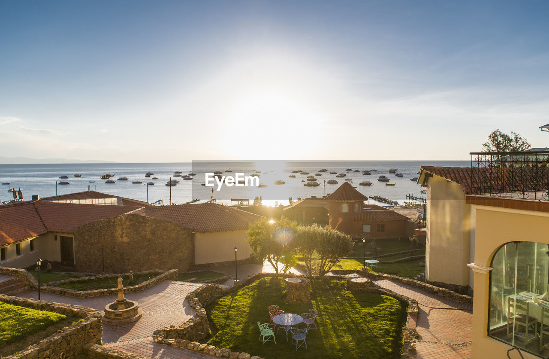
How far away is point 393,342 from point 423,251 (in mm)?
22981

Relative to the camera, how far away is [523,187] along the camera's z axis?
8.80 m

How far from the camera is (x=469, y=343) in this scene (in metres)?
12.4

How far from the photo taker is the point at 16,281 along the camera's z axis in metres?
17.6

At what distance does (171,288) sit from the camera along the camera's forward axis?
62.0 ft

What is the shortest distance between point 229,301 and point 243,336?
429cm

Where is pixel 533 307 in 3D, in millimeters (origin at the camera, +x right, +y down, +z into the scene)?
(6020, 2968, 7504)

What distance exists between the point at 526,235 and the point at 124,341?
13.5m

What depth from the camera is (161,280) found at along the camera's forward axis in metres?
20.3

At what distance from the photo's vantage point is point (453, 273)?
20.6 m

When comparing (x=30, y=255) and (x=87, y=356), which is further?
(x=30, y=255)

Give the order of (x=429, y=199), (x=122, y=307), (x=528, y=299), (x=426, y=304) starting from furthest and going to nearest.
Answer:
(x=429, y=199) > (x=426, y=304) > (x=122, y=307) > (x=528, y=299)

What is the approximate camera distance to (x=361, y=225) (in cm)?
4153

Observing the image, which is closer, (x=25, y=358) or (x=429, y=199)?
(x=25, y=358)

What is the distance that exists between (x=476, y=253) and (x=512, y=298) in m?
1.25

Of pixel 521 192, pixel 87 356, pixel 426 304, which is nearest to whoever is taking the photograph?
pixel 521 192

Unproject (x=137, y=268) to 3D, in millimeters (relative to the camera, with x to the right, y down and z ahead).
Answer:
(-10844, 6987, 25453)

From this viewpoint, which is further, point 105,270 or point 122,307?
point 105,270

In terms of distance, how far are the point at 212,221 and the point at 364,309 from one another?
16.7 metres

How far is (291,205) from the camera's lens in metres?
55.9

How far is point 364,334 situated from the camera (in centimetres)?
1366

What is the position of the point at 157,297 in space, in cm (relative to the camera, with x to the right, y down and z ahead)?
(-635, 640, 1753)

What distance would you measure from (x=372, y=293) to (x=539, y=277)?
1230cm
